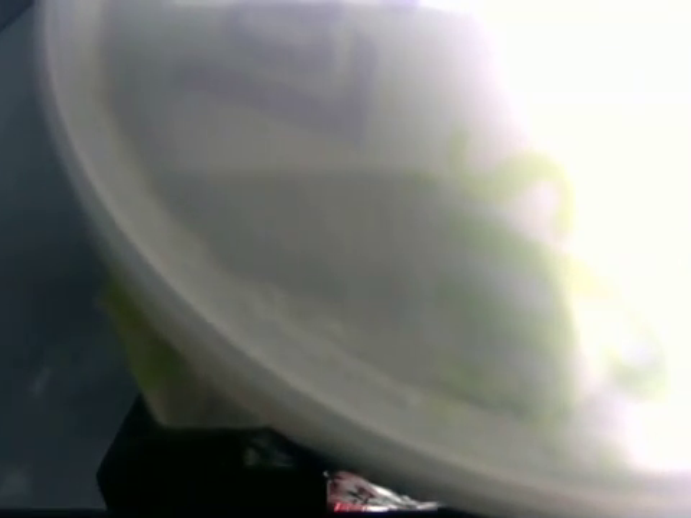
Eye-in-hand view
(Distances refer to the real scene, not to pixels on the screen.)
1. What's the straight distance from the spot at x=25, y=246 over to the spot at x=22, y=140? Roughly is fine. Tell me briefly.
Approximately 7cm.
2. Let me know the depth of the spot at x=91, y=333. Roughly is fine. Tell me briefly.
Approximately 21cm.
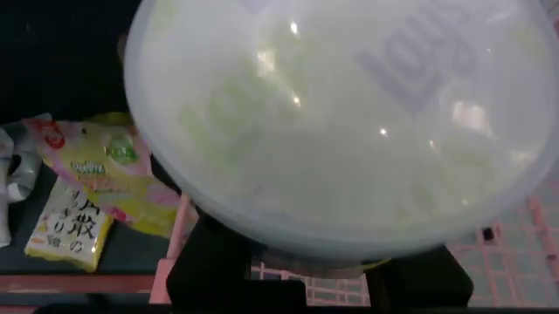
3. What's the straight distance from the spot at x=20, y=17 over to the spot at x=98, y=43? Roughly is fine. Tell me briefly.
Approximately 9cm.
4. Let me know the depth of the spot at x=24, y=149. Roughly is fine. Tell me briefly.
Approximately 52cm.
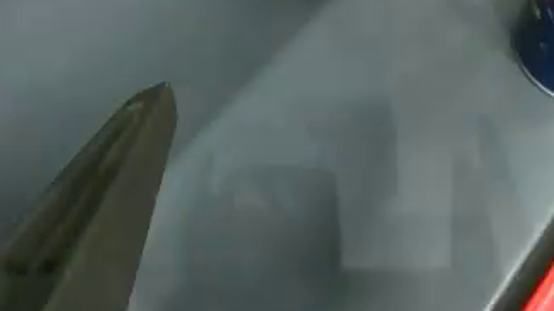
5. What's the straight distance from the spot at x=481, y=294 over to the spot at x=163, y=51? Roughly is fine. Tell me briefly.
Approximately 18cm.
6. Let me know the depth of the spot at x=481, y=294. Roughly is fine. Tell me briefly.
Approximately 20cm.
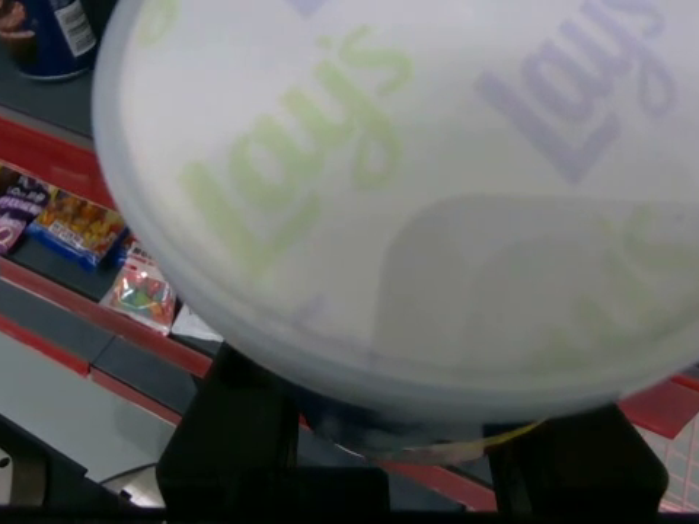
7. What's the straight distance from the spot at x=93, y=187 over to the spot at x=155, y=411? Roughly is fine. Tell me briefly.
Approximately 87cm.
8. Let me know the depth of the spot at x=155, y=411. Roughly is fine. Tell me briefly.
Approximately 107cm.
